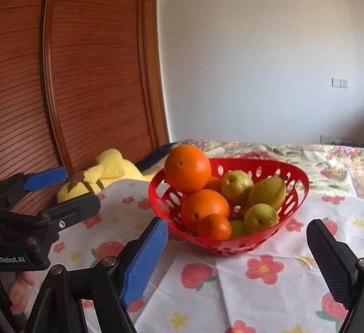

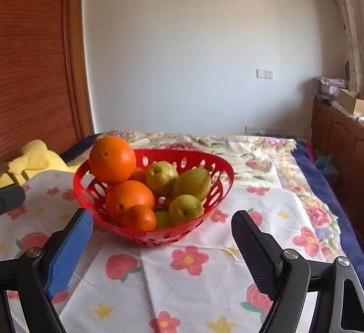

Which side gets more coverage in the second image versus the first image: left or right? right
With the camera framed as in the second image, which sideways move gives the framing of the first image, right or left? left
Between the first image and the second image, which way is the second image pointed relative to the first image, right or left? right
